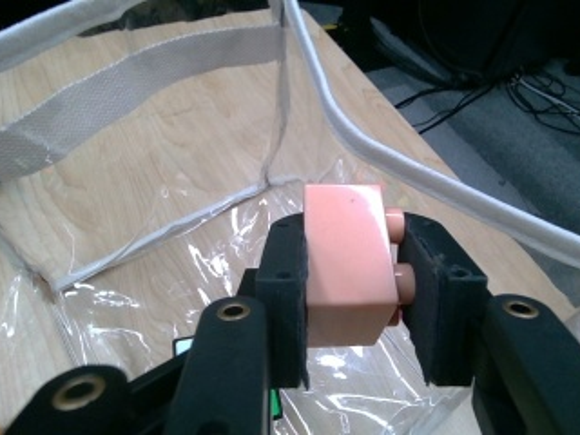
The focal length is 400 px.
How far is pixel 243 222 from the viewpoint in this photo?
0.35 m

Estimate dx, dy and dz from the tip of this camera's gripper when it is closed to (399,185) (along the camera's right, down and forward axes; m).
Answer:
(0.093, -0.039, 0.279)

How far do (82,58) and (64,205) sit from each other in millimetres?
200

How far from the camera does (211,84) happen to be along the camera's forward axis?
445mm

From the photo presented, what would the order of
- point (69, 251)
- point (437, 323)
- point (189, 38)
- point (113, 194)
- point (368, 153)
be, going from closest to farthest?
point (437, 323), point (368, 153), point (189, 38), point (69, 251), point (113, 194)

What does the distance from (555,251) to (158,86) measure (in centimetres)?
20.7

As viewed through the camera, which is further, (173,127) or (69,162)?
(173,127)

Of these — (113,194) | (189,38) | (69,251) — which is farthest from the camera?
(113,194)

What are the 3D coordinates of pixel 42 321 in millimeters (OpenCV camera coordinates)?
(-173, 73, 290)

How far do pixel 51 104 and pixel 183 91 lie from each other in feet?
0.89

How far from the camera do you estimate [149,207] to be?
35.0 centimetres

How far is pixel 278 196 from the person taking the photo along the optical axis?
368 mm

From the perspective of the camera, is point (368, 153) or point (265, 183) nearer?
point (368, 153)

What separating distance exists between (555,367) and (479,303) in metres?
0.02

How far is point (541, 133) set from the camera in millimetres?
1433

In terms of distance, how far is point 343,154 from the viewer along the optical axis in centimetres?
40.6

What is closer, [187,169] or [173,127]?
[187,169]

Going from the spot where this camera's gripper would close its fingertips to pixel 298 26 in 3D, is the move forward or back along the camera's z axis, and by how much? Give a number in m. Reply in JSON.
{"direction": "forward", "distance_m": 0.059}

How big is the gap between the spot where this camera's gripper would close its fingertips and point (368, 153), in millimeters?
37

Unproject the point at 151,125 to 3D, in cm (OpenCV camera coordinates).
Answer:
(-13.7, -9.1, 40.3)

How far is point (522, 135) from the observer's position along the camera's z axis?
4.653 ft

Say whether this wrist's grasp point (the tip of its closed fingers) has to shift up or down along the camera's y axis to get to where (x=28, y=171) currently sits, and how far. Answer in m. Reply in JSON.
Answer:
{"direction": "up", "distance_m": 0.026}

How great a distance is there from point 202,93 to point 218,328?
410 mm

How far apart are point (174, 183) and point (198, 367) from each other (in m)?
0.33

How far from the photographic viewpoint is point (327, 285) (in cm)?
8.7

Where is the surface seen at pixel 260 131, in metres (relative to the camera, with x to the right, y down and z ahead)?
(-0.030, -0.089, 0.413)

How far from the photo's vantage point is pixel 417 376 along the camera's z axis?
0.29 meters
